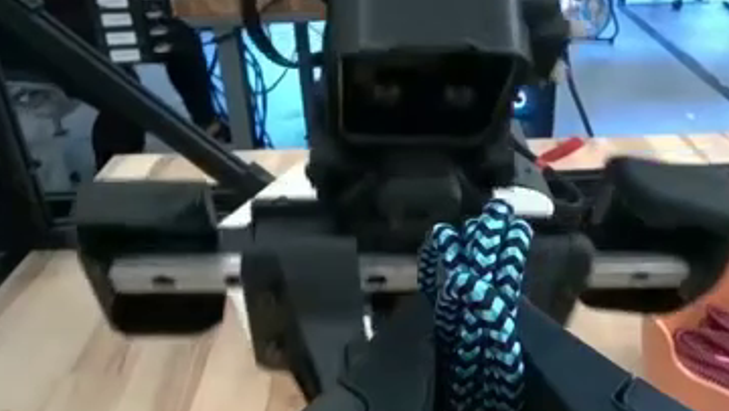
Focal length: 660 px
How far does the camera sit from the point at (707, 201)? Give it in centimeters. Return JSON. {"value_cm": 18.0}
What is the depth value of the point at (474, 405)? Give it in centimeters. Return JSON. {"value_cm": 8.5}
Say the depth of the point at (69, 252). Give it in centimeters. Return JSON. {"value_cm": 56.3}
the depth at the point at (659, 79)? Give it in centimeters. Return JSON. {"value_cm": 309.7}
